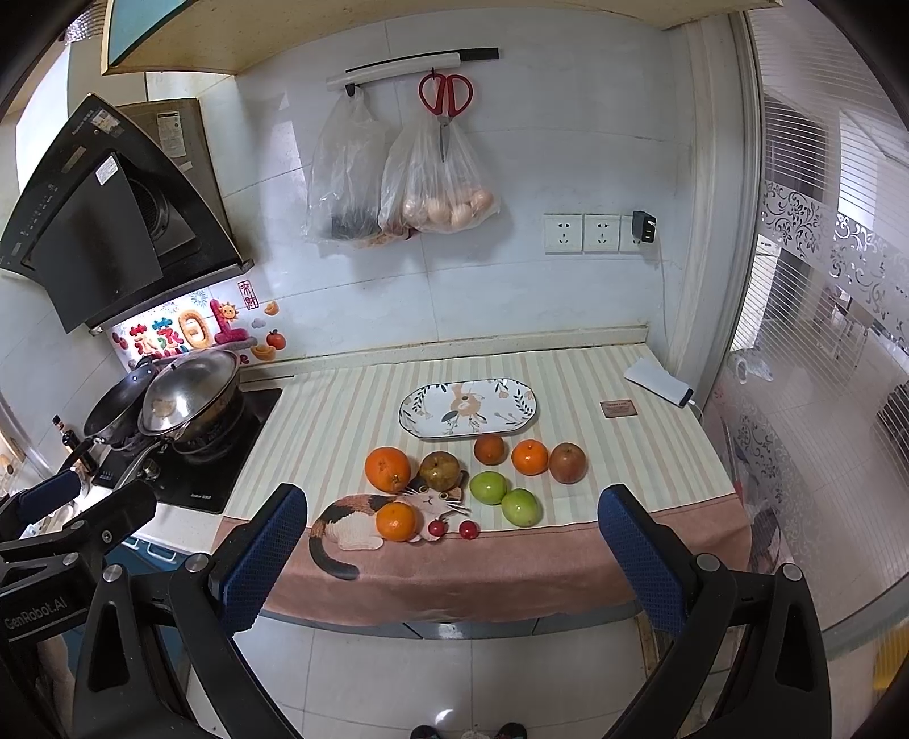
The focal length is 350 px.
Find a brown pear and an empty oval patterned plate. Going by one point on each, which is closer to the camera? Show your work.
Brown pear: at (439, 470), depth ≈ 55.2 cm
Empty oval patterned plate: at (517, 418), depth ≈ 67.7 cm
Comparison: 55.2 < 67.7
Answer: brown pear
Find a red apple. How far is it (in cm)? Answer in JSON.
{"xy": [567, 464], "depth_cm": 53.1}
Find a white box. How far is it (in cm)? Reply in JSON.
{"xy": [659, 382], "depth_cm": 69.0}
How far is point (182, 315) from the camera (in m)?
0.802
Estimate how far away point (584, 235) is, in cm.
67.4
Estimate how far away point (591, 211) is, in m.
0.638
